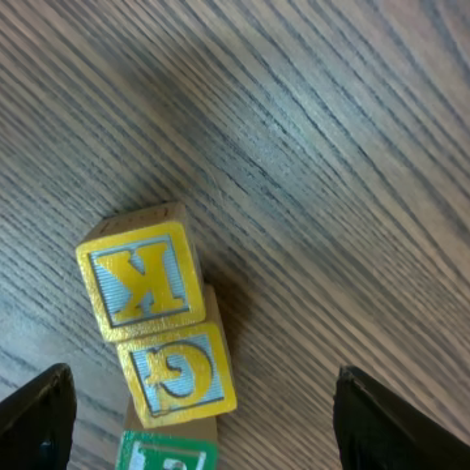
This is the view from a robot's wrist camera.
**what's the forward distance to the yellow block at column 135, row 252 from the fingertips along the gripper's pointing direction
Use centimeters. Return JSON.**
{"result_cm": 2.7}

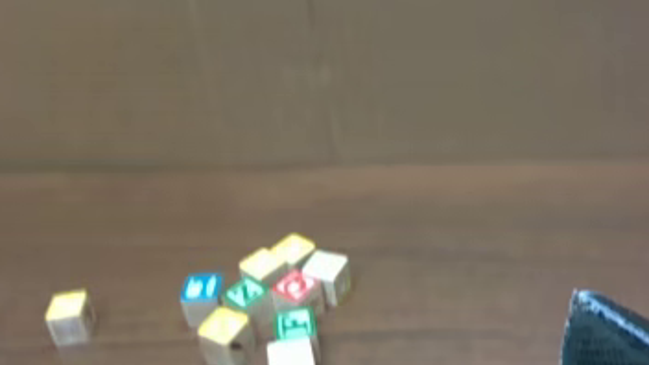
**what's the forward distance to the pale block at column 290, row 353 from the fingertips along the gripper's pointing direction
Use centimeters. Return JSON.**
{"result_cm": 23.4}

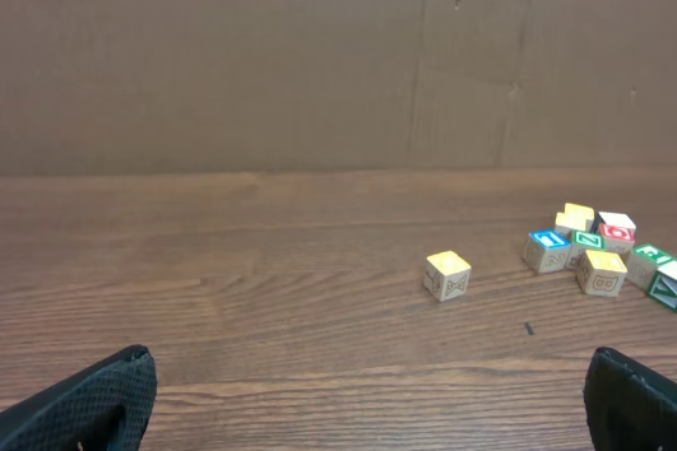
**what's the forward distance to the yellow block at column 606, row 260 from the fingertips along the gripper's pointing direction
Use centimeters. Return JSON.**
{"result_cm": 25.9}

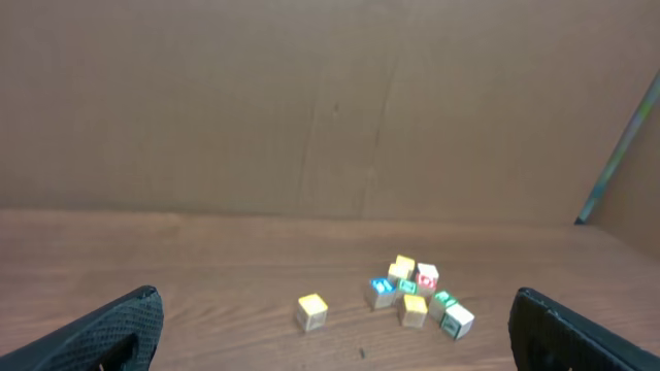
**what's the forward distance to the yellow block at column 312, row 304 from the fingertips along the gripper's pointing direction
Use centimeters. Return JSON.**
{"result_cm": 25.8}

